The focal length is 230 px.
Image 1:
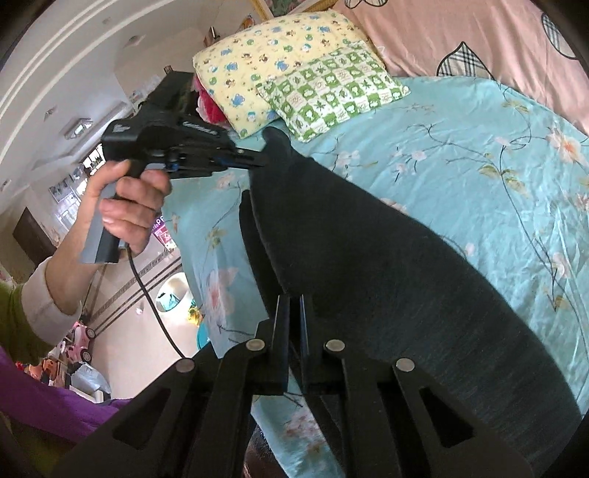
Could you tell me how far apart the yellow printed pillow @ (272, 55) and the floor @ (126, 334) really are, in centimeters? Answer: ~224.4cm
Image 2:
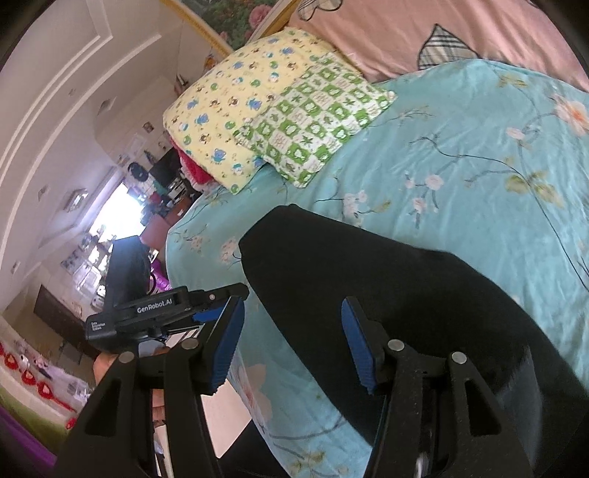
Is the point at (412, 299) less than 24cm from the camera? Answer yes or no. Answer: yes
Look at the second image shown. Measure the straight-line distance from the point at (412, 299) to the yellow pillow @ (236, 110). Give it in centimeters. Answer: ~56.2cm
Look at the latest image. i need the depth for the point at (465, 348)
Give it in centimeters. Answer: ~11.2cm
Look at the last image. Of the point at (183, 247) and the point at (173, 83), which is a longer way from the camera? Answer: the point at (173, 83)
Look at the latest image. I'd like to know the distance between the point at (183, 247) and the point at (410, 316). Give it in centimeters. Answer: ~53.6cm
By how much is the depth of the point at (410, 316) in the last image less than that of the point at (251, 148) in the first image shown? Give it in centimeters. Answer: 39.6cm
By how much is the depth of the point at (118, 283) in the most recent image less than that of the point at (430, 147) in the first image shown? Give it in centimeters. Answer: 12.1cm
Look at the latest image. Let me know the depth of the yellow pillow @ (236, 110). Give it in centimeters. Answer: ~49.6cm
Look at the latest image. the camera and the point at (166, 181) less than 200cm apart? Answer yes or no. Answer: no
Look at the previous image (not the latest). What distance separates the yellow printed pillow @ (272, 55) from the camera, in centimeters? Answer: ~47.6cm
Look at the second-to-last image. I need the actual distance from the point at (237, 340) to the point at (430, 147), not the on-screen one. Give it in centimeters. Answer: ~37.7cm
